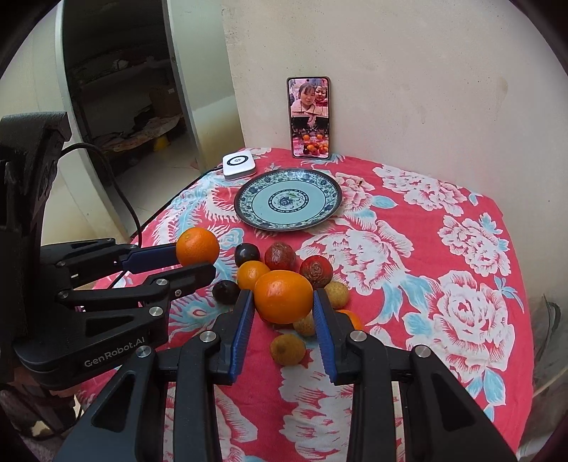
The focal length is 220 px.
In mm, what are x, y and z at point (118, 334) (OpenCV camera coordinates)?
(-66, 38, 62)

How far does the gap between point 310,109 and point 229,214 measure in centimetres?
23.6

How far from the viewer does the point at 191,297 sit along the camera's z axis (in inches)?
8.23

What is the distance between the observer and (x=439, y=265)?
202 millimetres

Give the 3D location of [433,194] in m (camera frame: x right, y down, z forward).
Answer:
(0.246, -0.074, 0.295)

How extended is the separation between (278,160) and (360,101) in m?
0.194

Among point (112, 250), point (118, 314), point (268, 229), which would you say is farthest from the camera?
point (268, 229)

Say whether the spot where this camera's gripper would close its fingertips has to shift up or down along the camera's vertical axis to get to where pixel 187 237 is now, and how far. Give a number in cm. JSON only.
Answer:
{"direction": "up", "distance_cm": 3.8}

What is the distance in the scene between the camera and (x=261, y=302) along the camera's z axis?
4.51 inches

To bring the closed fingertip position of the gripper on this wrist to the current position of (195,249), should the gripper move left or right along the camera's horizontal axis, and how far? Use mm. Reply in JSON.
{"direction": "left", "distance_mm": 65}

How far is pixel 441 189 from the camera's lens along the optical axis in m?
0.306

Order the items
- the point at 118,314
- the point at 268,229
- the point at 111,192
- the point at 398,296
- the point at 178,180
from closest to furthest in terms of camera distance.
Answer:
1. the point at 118,314
2. the point at 398,296
3. the point at 268,229
4. the point at 178,180
5. the point at 111,192

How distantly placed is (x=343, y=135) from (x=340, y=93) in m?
0.082

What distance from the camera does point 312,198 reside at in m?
0.303

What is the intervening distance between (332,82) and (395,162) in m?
0.184

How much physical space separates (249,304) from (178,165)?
7.037ft

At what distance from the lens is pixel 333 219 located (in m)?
0.273

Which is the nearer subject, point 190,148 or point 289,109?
point 289,109

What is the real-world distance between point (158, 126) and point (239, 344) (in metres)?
3.144

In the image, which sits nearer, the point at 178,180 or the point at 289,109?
the point at 289,109

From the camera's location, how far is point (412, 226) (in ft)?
0.820

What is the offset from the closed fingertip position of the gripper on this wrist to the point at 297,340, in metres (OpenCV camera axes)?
(0.009, 0.040, 0.024)

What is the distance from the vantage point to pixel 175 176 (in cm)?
168.4

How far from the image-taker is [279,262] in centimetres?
20.4

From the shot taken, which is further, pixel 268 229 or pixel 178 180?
pixel 178 180

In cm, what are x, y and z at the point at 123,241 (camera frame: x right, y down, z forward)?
(-94.2, 1.6, 101.8)

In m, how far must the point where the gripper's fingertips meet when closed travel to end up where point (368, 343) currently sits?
0.065
